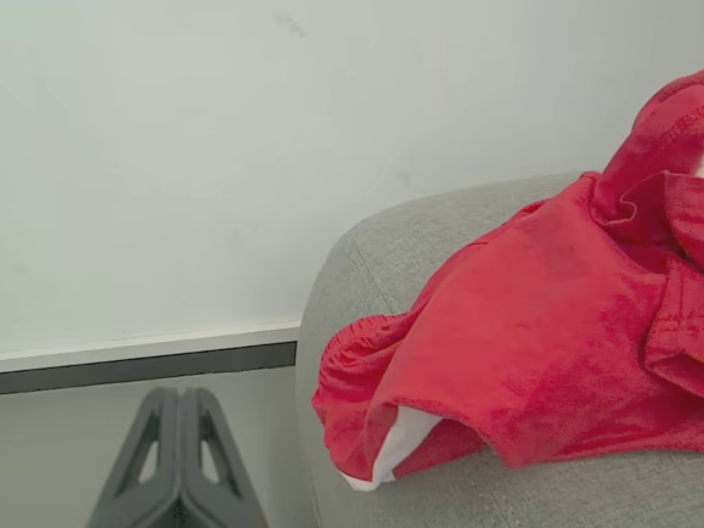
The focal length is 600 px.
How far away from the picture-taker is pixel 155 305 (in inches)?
29.93

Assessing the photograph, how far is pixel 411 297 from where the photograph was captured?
0.39 meters

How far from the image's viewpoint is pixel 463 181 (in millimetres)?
784

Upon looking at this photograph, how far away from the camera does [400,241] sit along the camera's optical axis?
0.44 m

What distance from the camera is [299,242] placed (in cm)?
76.9

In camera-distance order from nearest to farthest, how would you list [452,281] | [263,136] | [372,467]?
[372,467], [452,281], [263,136]

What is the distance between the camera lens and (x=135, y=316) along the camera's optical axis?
0.76 m

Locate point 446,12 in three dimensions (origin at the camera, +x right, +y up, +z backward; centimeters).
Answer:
(8.7, 24.8, -68.6)

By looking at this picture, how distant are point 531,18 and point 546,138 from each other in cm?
13.3

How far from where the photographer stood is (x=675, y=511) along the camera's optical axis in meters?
0.24

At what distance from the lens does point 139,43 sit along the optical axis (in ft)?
2.03

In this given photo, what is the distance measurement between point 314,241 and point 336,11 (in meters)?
0.25

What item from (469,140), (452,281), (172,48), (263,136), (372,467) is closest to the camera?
(372,467)

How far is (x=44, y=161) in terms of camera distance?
0.64m

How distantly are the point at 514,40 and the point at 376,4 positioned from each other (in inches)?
6.07

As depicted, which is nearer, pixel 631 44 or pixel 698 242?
pixel 698 242

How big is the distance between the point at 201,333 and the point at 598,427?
61.8 cm

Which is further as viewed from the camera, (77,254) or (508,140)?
(508,140)

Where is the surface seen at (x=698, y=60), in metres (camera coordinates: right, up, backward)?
(0.361, 0.212, -0.780)

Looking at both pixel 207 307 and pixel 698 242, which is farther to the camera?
pixel 207 307

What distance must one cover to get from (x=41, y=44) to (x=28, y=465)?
1.597 ft

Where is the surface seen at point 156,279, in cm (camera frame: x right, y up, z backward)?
(-24.7, -1.4, -74.4)

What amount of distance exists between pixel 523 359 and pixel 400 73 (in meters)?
0.52
